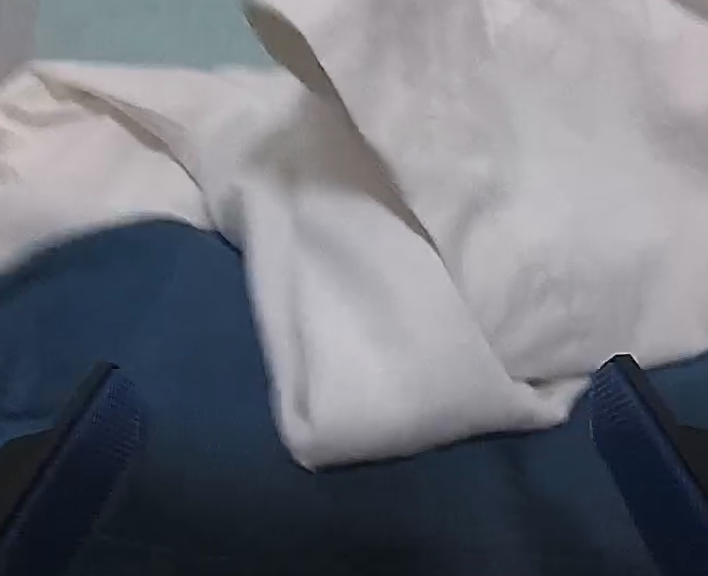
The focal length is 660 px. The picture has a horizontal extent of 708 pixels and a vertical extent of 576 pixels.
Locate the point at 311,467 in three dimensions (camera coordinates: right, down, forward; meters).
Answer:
(-0.009, 0.040, 0.144)

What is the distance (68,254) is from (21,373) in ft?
0.113

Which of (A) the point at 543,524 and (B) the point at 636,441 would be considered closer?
(B) the point at 636,441

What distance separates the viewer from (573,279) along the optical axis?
0.166 meters

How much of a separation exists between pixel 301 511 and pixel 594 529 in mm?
69

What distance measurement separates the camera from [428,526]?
0.142 m

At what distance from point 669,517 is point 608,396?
27 millimetres

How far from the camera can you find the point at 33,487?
77 millimetres

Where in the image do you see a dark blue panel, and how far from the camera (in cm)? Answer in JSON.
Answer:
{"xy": [369, 519], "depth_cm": 14.1}

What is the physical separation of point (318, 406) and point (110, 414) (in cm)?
5.2

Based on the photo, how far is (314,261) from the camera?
0.523 feet

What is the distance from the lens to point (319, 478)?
144 millimetres

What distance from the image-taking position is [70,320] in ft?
0.507

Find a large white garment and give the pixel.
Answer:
(530, 163)

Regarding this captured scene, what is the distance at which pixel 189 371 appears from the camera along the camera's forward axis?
150 millimetres

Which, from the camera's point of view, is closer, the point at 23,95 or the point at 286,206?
the point at 286,206

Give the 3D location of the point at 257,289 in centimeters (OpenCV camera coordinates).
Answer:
(-2.4, 0.1, 16.1)

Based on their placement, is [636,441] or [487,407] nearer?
[636,441]

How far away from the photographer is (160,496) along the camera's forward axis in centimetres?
13.6
